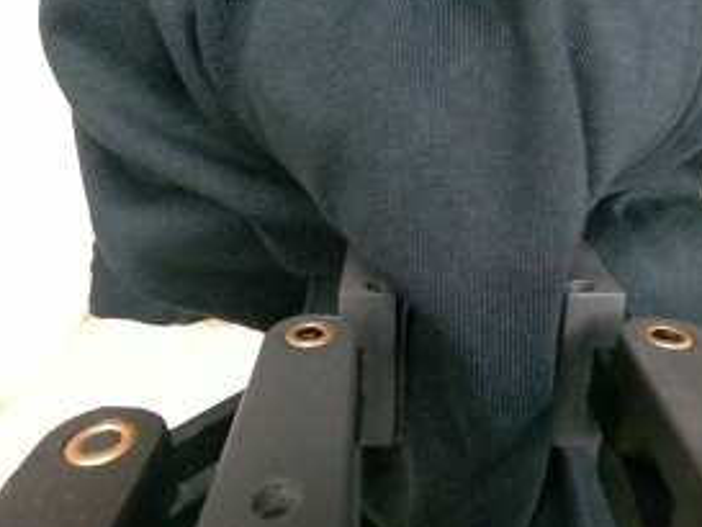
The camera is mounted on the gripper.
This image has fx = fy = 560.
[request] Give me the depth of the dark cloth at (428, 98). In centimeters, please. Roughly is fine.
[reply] about 8 centimeters
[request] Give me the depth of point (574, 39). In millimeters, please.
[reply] about 75 millimeters
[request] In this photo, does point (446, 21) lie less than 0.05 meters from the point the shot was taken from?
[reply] nope
